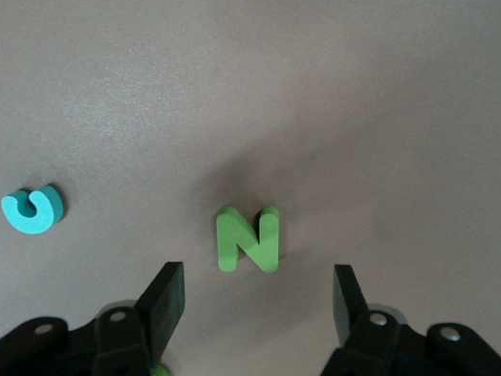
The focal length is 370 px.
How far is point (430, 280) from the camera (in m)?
0.20
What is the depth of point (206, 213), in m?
0.18
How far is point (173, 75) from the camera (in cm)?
16.5
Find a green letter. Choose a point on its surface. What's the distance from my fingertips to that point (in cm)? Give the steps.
Where the fingertips would meet: pixel (257, 290), depth ≈ 16.4 cm
Green letter: pixel (234, 232), depth ≈ 17.9 cm
Ahead = object depth − fingertip depth = 17.9 − 16.4 = 1.5 cm
Right of the fingertips ≈ -1.2 cm
Down from the fingertips ≈ -2.3 cm
Distance = √(ahead² + right² + down²) = √(1.5² + (-1.2)² + (-2.3)²) = 3.0 cm
